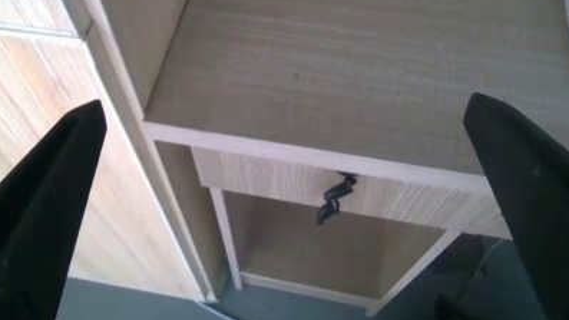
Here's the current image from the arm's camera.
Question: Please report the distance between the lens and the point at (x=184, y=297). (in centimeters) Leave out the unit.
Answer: 97.1

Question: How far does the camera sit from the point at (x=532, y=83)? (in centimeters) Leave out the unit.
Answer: 40.8

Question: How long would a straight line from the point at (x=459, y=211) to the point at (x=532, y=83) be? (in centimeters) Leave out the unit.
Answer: 13.2

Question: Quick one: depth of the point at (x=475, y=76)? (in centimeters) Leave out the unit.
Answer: 40.5

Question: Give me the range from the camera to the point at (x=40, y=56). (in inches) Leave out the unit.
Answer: 11.4

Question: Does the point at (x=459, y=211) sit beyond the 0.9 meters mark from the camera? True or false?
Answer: False

